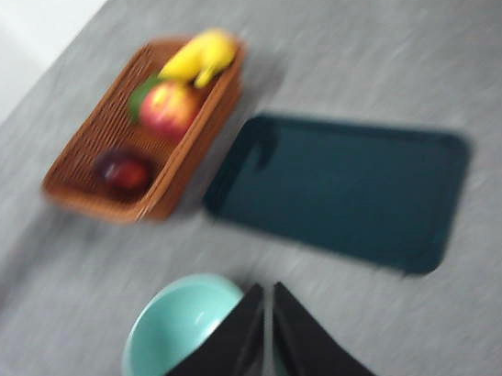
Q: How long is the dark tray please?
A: Around 268 millimeters
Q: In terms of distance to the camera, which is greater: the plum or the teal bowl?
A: The plum
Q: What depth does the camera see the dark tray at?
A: Around 433 millimeters
